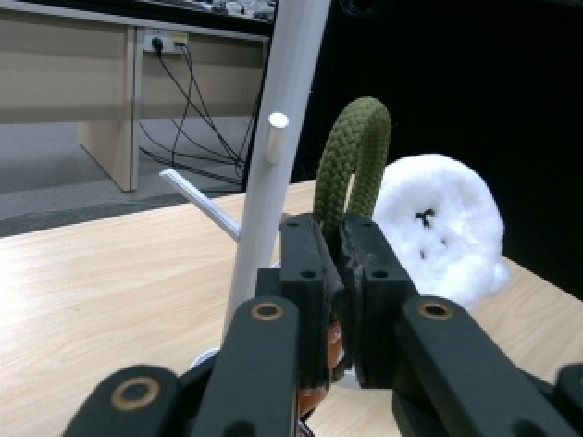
The spot at pixel (206, 84) is at a depth of 5 feet.
Between the spot at pixel (206, 26) and the spot at pixel (4, 49), the more distant from the lens is the spot at pixel (206, 26).
Of the spot at pixel (321, 308) and the spot at pixel (154, 37), the camera is closer to the spot at pixel (321, 308).
In this image, the depth of the spot at pixel (328, 95) is roughly 5 feet.
The estimated distance from the spot at pixel (376, 245) to the spot at pixel (4, 49) is 5 feet.
